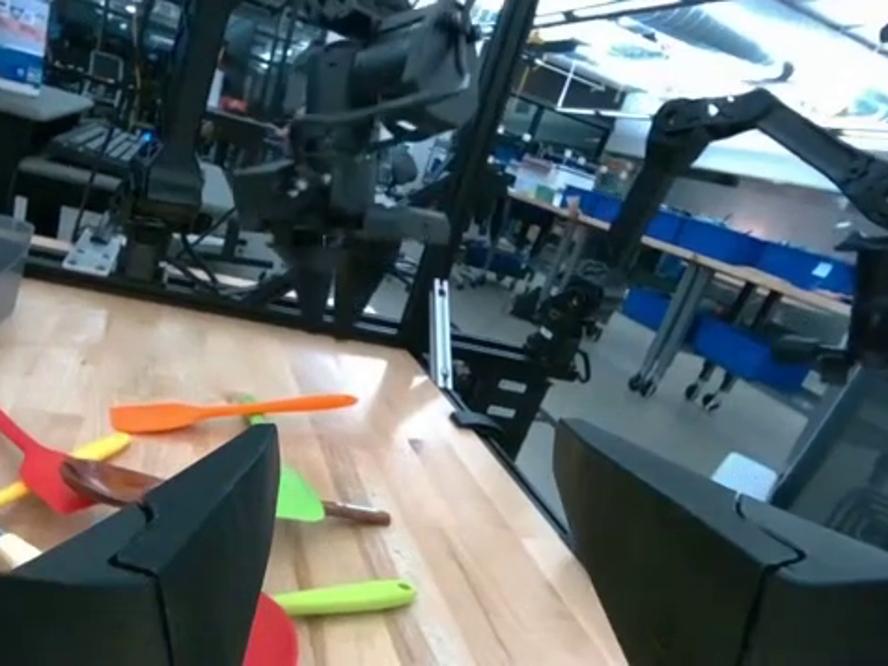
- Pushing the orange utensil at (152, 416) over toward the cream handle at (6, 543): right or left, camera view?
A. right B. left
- B.
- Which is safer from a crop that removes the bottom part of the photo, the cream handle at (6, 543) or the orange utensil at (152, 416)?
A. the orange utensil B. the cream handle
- A.
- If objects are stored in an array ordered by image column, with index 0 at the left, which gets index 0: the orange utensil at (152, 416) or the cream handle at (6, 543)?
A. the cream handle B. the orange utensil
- A.
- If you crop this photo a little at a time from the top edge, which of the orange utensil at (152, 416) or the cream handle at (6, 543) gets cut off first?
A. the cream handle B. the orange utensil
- B.
